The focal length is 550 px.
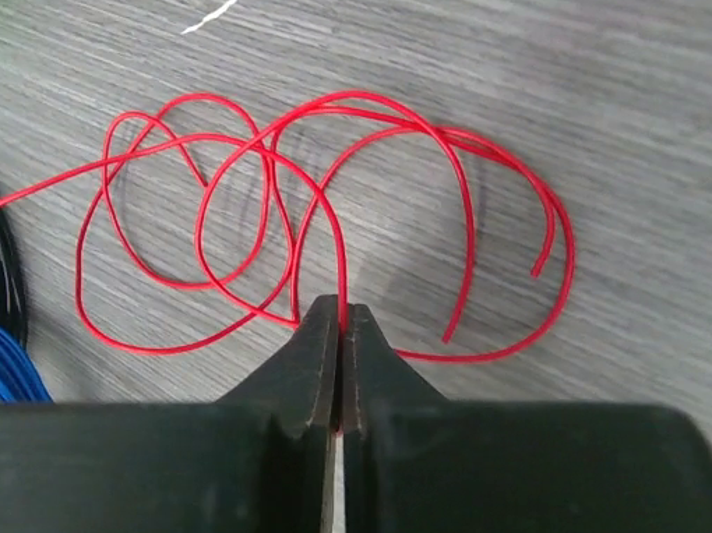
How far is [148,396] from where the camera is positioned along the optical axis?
21.6 centimetres

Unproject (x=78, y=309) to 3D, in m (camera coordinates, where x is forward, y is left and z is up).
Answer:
(0.224, 0.115, -0.018)

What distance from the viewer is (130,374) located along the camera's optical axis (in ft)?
0.719

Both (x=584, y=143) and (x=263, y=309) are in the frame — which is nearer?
(x=584, y=143)

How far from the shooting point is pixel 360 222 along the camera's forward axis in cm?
16.4

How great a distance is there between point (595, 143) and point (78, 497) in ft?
0.436

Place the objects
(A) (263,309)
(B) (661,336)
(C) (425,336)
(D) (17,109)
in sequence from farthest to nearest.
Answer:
(D) (17,109)
(A) (263,309)
(C) (425,336)
(B) (661,336)

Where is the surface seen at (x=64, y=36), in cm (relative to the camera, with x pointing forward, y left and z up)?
(20.6, 11.3, 8.9)

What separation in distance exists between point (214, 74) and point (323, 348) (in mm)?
116

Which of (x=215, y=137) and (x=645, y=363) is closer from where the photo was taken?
(x=645, y=363)

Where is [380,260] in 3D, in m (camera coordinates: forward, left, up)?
(0.163, -0.007, 0.002)

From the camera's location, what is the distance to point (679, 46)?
12.2 centimetres

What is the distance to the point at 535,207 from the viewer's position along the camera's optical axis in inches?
5.56

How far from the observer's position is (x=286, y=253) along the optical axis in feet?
0.580

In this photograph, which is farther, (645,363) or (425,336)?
(425,336)

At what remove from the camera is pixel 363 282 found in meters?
0.166

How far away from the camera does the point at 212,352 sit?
198 millimetres

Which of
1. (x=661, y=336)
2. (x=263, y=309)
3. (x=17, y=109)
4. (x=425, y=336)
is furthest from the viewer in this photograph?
(x=17, y=109)

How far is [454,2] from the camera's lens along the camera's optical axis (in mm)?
141

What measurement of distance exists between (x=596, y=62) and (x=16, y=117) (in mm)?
224

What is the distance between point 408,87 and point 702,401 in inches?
4.28

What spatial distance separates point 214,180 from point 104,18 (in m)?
0.080

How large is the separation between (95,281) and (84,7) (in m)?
0.105
